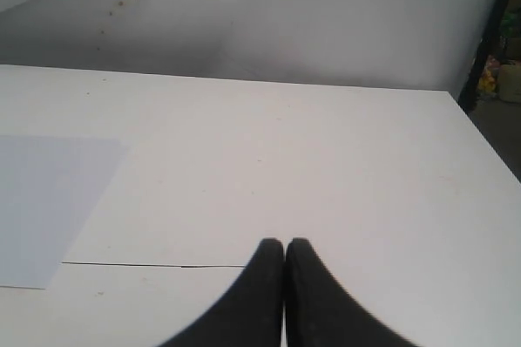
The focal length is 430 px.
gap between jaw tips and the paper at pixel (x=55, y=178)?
About 0.390 meters
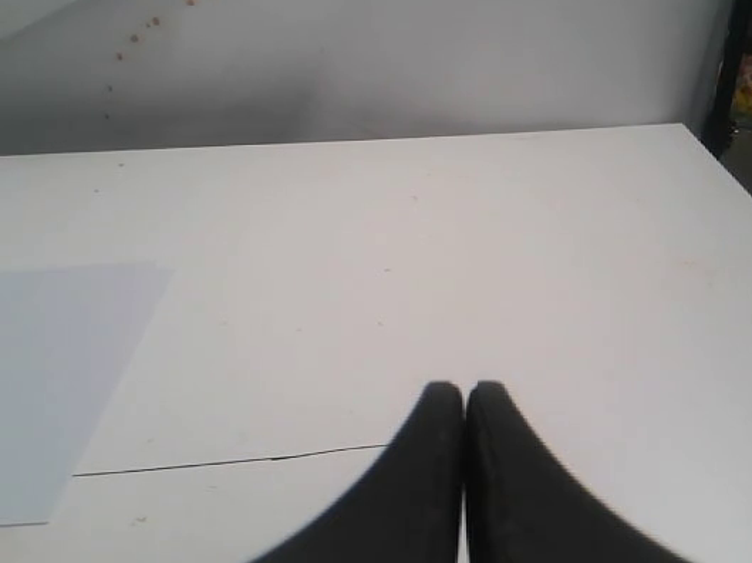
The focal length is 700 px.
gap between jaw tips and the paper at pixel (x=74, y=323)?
About 0.401 meters
